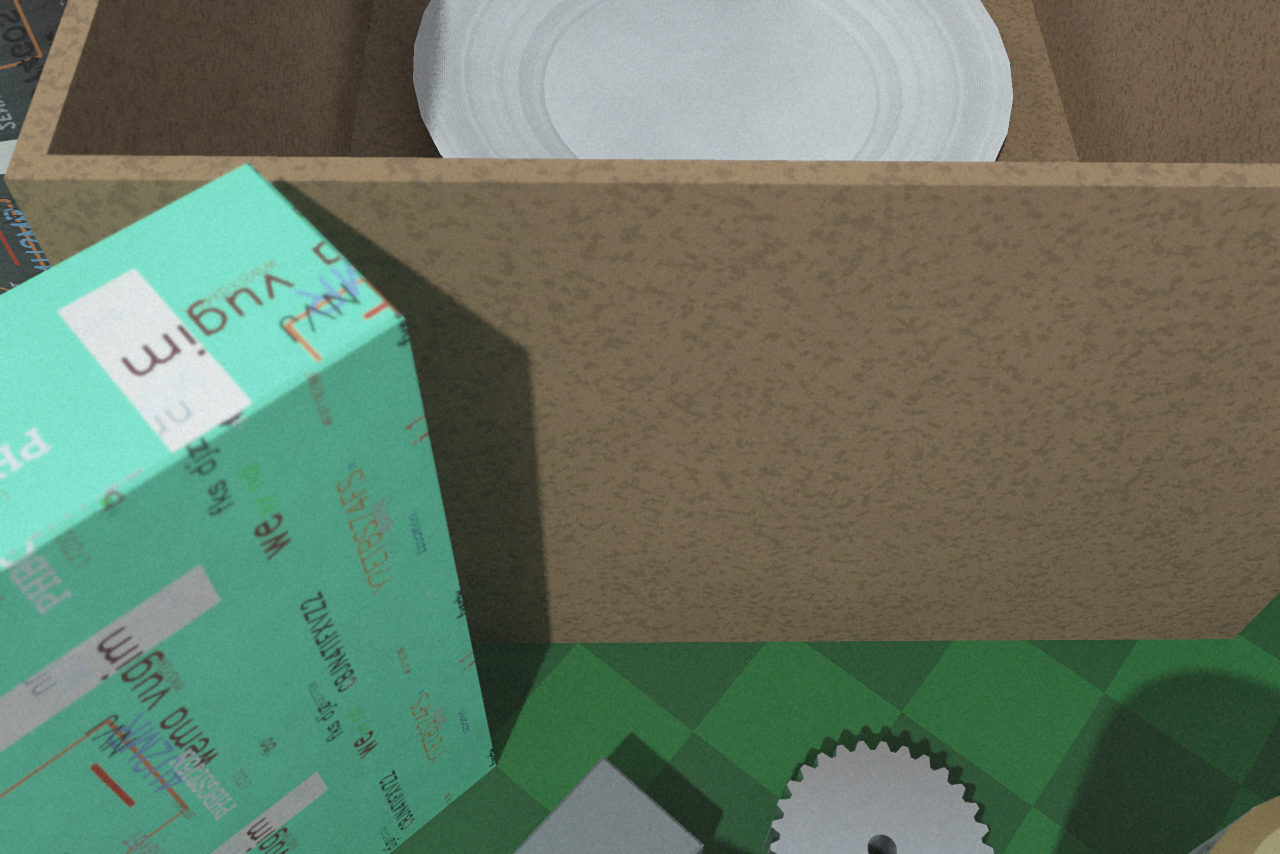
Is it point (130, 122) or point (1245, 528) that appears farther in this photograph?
point (1245, 528)

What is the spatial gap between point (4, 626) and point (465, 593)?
0.162 metres

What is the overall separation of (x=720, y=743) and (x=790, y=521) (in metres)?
0.072

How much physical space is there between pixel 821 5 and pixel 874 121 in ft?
0.203

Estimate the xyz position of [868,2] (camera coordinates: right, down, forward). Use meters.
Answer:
(0.084, -0.156, 0.464)

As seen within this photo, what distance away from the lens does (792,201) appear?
0.197 metres

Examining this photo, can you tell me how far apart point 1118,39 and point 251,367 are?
13.21 inches

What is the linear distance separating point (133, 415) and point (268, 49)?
0.639 ft

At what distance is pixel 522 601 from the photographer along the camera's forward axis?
1.025ft

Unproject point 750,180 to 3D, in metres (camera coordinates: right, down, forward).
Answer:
(0.017, -0.038, 0.194)

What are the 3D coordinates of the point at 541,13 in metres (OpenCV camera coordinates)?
(-0.036, -0.150, 0.458)

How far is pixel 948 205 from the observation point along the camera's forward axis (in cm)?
19.8

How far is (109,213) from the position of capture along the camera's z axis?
0.643ft

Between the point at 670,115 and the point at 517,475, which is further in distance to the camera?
the point at 670,115

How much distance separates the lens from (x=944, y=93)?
0.434m

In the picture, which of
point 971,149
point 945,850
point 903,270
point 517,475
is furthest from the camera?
point 971,149

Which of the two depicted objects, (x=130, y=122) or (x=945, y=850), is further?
(x=945, y=850)

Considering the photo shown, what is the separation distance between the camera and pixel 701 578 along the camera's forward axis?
304 mm

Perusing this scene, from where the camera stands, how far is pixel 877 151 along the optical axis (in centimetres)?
42.6

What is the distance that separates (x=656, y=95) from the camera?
441 millimetres

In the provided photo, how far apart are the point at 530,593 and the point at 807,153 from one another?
197 millimetres

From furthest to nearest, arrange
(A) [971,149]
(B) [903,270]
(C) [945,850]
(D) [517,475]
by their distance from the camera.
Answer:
(A) [971,149]
(C) [945,850]
(D) [517,475]
(B) [903,270]

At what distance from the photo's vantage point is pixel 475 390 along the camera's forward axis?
23.7cm
